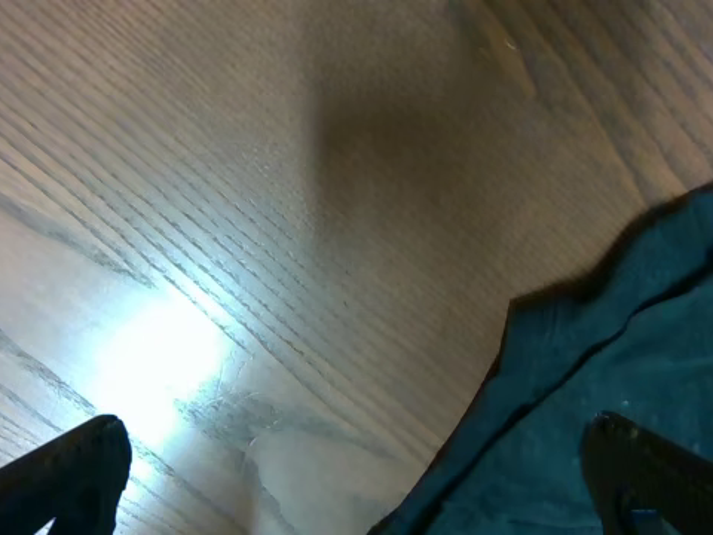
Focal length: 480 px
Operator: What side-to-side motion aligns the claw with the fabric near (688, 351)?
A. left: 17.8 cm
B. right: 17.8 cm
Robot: B.
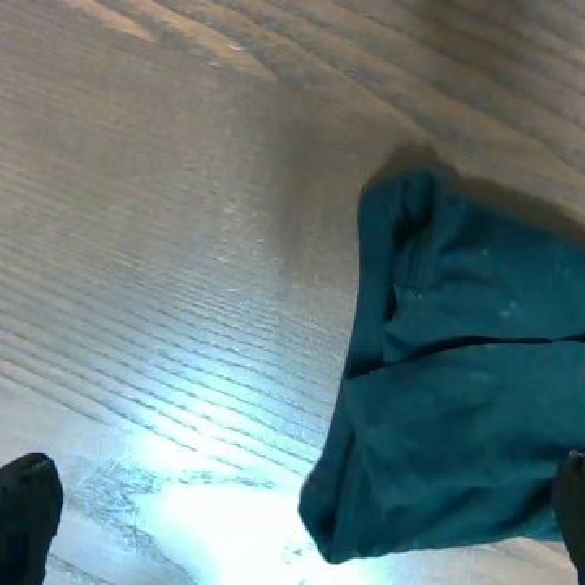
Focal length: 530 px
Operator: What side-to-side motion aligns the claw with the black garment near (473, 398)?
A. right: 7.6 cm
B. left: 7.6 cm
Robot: A.
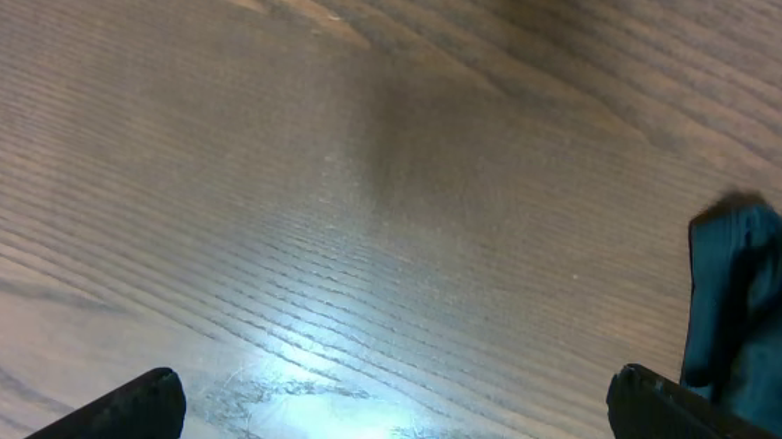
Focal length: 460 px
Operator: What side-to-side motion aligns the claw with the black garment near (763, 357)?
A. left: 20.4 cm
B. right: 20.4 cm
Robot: B.
